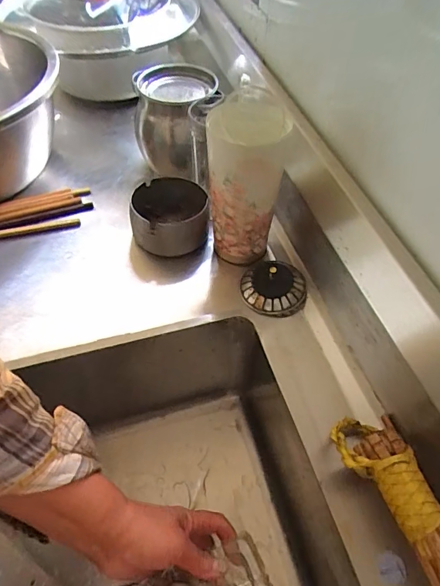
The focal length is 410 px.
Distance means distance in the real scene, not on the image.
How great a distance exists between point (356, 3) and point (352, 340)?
1.151 ft

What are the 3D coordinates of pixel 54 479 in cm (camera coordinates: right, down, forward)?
(-13.5, 15.2, 33.6)

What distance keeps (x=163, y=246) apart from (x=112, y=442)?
10.72 inches

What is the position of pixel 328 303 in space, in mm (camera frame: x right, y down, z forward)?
(118, 12, 449)

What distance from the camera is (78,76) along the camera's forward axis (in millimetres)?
710

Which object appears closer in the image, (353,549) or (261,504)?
(353,549)

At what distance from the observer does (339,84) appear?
2.006 ft

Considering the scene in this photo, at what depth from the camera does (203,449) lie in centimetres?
56.5

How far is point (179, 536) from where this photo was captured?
37.1cm

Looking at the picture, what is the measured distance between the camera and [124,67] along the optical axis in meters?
0.65

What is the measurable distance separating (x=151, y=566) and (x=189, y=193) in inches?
15.98

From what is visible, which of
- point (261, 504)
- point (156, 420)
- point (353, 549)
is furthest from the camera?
point (156, 420)

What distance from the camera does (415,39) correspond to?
0.56 m

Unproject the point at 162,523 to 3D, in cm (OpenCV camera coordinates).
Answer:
(-5.2, 20.9, 37.3)

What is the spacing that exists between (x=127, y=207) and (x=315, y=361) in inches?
12.60

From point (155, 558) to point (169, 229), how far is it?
326 millimetres

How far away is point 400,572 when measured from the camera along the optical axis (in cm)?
32.0

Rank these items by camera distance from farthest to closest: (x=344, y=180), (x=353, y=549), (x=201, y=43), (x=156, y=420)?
(x=201, y=43) > (x=156, y=420) > (x=344, y=180) > (x=353, y=549)

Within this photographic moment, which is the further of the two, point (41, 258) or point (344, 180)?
point (41, 258)

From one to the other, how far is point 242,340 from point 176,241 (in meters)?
0.14

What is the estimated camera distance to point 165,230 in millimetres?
479

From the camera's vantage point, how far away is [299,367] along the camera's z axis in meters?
0.43

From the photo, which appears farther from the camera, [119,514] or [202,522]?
[202,522]
